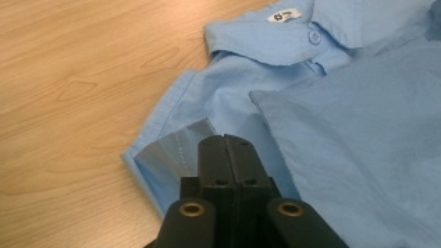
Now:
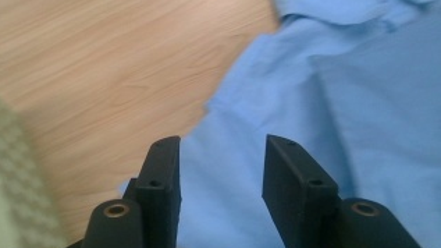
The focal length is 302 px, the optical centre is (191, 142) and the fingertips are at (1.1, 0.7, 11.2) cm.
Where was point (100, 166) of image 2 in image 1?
[36, 164]
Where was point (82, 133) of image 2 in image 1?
[20, 128]
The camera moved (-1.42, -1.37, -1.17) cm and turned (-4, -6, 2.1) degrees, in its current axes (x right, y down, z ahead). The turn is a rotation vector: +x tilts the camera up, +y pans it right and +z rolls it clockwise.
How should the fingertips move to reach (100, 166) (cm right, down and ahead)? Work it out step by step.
Match in image 1: (36, 164)
Lens distortion: small
Corrected for the turn = (36, 164) rotated by (4, 6, -2.1) degrees = (75, 147)
Disparity in x = 75 - 100 = -25 px
Pixels from centre = 75 - 191 = -116 px
Depth = (focal length * move right - pixels from centre * move ahead) / disparity = (302 * (-1.42) - (-116) * (-1.17)) / (-25) = (-428.84 - 135.72) / (-25) = -564.56 / (-25) = 22.6 cm
Right of the camera = (x - centre x) * depth / focal length = (100 - 191) * 22.6 / 302 = -6.8 cm
Down from the camera = (y - centre y) * depth / focal length = (166 - 142) * 22.6 / 302 = 1.8 cm
Offset = (right, down, depth) - fingertips = (-6.8, 1.8, 22.6) - (1.1, 0.7, 11.2) = (-7.9, 1.1, 11.4) cm
Would closing now pinch that exact spot? no
